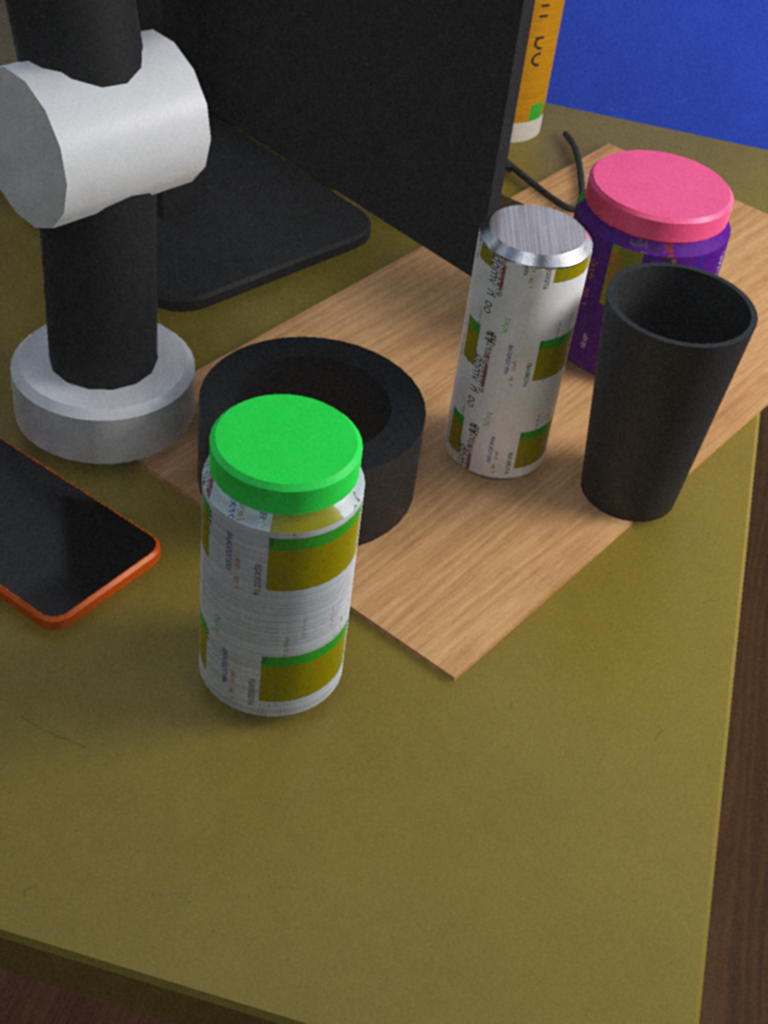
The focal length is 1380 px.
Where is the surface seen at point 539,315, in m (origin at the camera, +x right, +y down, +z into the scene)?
(0.072, -0.091, 0.640)

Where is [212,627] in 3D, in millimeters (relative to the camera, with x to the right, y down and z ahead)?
(-69, 47, 557)

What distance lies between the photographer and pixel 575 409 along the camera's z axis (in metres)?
0.764

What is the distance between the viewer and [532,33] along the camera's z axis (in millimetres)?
950

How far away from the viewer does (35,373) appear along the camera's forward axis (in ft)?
2.235

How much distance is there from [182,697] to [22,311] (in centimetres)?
30.1

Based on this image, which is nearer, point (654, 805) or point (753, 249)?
point (654, 805)

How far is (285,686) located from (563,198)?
1.645 feet

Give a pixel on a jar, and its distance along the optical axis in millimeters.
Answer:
[278, 552], 513 millimeters

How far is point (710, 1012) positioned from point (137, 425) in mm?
969

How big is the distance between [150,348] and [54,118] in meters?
0.142

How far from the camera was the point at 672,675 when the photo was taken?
2.051ft

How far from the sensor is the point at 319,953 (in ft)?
1.653

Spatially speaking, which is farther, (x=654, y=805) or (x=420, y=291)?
(x=420, y=291)

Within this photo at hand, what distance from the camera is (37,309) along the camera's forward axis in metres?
0.788

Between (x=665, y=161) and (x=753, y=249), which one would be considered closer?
(x=665, y=161)

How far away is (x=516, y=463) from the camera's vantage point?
0.700 m

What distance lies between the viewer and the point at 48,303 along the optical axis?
658 millimetres
